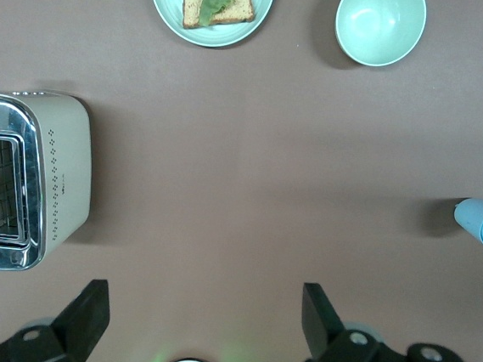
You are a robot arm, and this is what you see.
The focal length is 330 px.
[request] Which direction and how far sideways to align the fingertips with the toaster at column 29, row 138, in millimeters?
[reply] I'd say 244 millimeters to the left.
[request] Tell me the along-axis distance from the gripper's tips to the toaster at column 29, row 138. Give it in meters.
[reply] I'd say 0.265 meters.
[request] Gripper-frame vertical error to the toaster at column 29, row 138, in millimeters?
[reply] The gripper should go 88 millimeters up.
